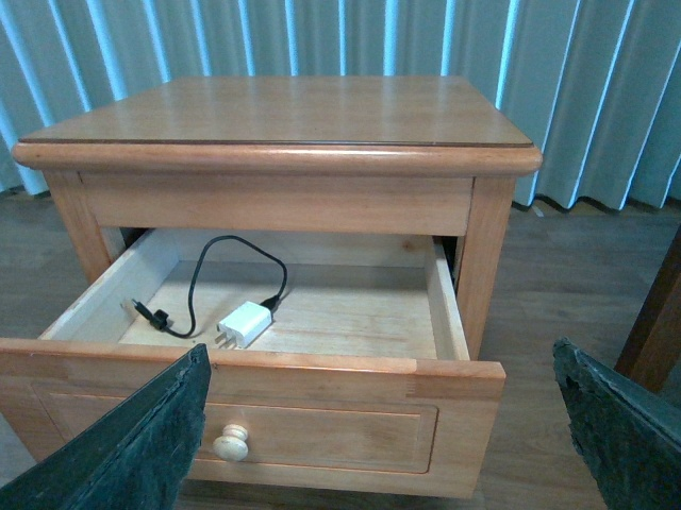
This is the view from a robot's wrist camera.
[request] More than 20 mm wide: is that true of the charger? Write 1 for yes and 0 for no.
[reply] 1
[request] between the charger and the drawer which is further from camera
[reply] The charger
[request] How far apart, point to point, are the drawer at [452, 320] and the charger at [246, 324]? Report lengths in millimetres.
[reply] 209 mm
